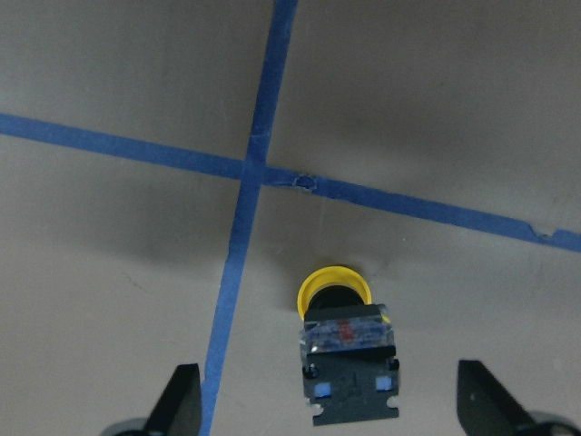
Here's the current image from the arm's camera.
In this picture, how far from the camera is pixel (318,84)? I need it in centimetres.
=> 19.5 centimetres
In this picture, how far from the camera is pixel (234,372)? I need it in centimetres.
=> 23.4 centimetres
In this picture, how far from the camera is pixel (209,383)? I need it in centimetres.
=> 23.6 centimetres
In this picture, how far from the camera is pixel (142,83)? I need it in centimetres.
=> 19.5 centimetres
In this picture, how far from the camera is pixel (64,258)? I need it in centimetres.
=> 21.6 centimetres
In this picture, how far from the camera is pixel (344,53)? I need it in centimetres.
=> 19.2 centimetres
